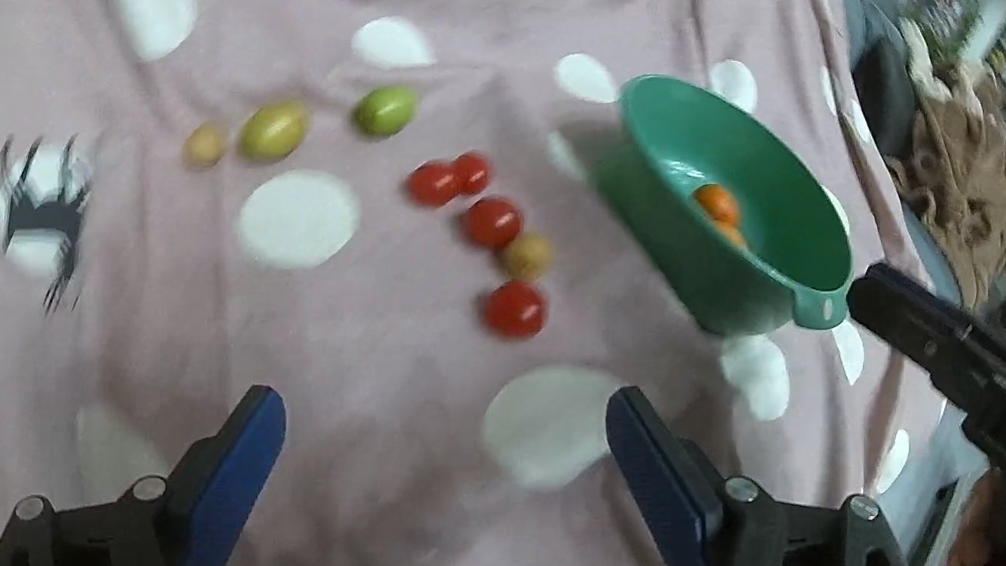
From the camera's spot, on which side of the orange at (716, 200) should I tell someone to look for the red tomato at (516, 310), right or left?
left
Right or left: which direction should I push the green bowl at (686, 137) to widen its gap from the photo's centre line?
right
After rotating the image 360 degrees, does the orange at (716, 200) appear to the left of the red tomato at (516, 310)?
no
